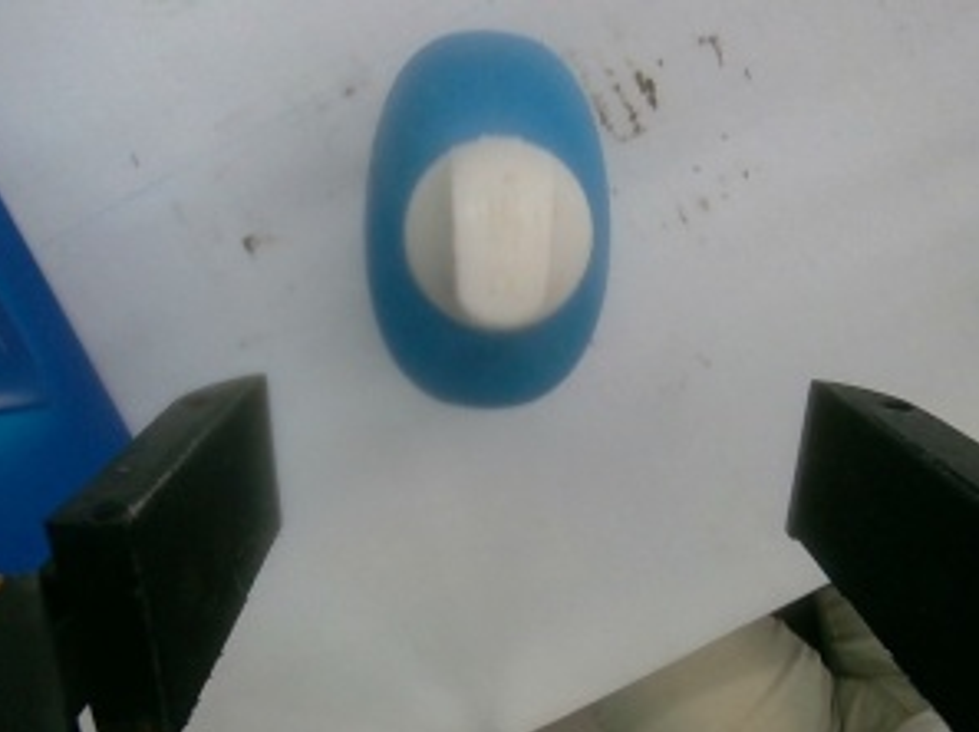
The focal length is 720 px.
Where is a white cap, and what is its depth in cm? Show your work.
Location: (496, 209)
Opposite edges: (499, 140), (499, 328)
Apparent size = 328 - 140 = 188 px
Actual size ≈ 3.2 cm
Depth = focal length * actual size / apparent size = 720 * 3.2 / 188 = 12.3 cm
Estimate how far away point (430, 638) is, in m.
0.33
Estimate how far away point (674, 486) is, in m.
0.32
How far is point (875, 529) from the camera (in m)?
0.09
